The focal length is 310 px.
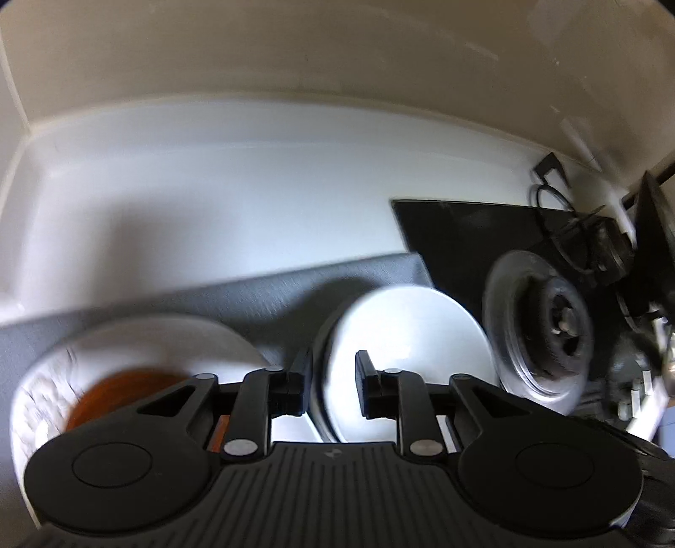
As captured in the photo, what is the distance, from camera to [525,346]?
27.5 centimetres

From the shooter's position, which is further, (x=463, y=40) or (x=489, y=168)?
(x=489, y=168)

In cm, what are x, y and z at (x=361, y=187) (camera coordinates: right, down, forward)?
(2.5, -9.3, 29.9)

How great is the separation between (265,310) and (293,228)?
0.252ft

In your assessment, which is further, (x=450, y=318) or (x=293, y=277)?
(x=293, y=277)

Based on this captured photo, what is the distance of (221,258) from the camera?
0.751ft

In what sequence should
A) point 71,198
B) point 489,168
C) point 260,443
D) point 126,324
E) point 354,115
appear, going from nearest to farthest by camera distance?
point 260,443, point 126,324, point 71,198, point 354,115, point 489,168

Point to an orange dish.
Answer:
(127, 386)

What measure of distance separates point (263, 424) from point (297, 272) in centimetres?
17.3

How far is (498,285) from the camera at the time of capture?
0.304 meters

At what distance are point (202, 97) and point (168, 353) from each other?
21.0 cm

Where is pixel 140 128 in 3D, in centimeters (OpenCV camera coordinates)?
(-17.2, -13.7, 21.7)

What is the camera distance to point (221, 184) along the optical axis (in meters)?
0.254

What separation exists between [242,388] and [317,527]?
5.4cm

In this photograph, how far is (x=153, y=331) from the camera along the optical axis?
0.162 m

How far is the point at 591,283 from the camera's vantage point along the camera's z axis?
0.388 m

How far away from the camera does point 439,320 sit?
18.2 centimetres

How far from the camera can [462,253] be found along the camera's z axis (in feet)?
1.009
